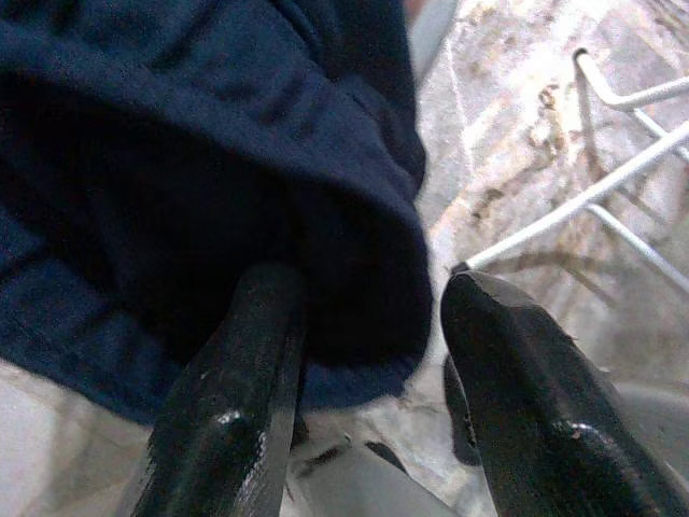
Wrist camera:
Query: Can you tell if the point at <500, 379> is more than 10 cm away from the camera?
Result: no
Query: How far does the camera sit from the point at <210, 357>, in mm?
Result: Estimated at 64 mm.
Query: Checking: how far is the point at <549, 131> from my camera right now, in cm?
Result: That's 89.2 cm.
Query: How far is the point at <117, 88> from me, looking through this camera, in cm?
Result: Approximately 6.7 cm.
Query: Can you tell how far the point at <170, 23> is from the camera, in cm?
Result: Roughly 7.0 cm.
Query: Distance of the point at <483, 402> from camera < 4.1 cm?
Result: no
